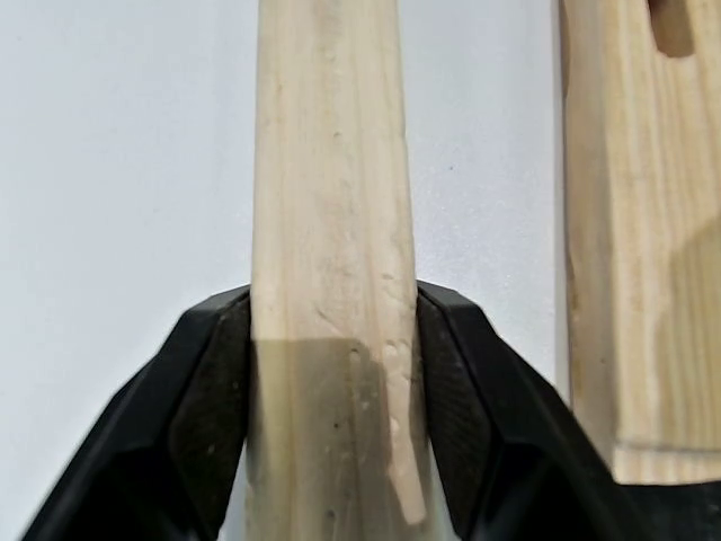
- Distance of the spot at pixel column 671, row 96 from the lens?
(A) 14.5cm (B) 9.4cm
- B
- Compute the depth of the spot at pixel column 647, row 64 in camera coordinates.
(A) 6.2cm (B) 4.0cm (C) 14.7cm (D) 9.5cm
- D
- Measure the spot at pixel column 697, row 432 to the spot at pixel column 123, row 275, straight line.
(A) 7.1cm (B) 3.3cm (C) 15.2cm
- C
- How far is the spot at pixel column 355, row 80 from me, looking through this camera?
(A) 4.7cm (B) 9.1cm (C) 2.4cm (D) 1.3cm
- B
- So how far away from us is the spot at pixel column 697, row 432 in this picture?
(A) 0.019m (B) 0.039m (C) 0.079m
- C
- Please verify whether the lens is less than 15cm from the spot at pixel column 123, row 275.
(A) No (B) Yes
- B
